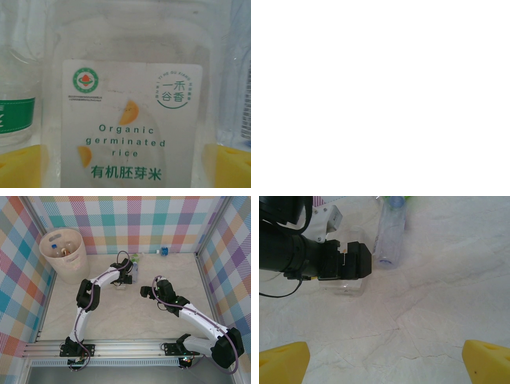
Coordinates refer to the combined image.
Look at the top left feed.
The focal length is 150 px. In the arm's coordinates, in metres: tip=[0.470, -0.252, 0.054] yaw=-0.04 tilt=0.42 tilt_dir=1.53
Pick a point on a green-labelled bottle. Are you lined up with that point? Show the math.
Green-labelled bottle: pixel (16, 113)
Where the gripper would land: (124, 152)
Error right in the picture ≈ -0.063 m
Error up in the picture ≈ 0.023 m
Picture right, in the arm's axes = (cos(yaw), sin(yaw)) = (cos(-0.04), sin(-0.04)) = (0.999, -0.040)
Picture up, in the arm's axes = (-sin(yaw), cos(yaw)) = (0.040, 0.999)
Move = error right × picture right + error up × picture up = -0.063 × (0.999, -0.040) + 0.023 × (0.040, 0.999) = (-0.062, 0.025) m
Target = tip + move = (0.470, -0.252) + (-0.062, 0.025) = (0.408, -0.227) m
Length of the move = √((-0.062)² + 0.025²) = 0.067 m
Lined up (within 0.02 m)? 0.067 ≥ 0.02, so no
